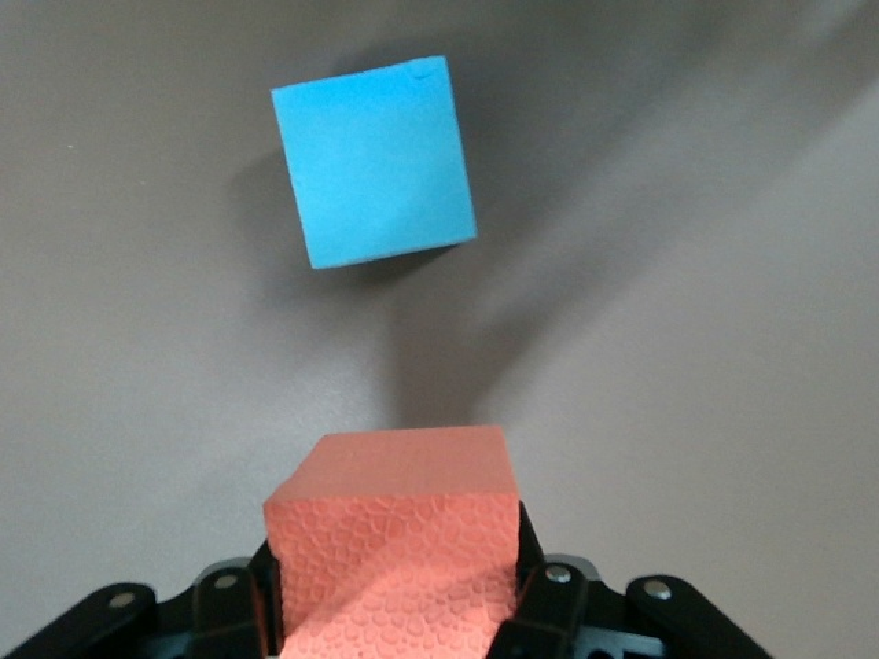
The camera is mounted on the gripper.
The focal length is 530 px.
If a flash went off at the camera, which object would its light reach last, the light-blue cube seen at x=371, y=137 or the orange block seen at x=392, y=527?
A: the orange block
B: the light-blue cube

B

If a sonar at the camera pinged, whose echo would come back first, the light-blue cube seen at x=371, y=137 or the orange block seen at x=392, y=527?
A: the orange block
B: the light-blue cube

A

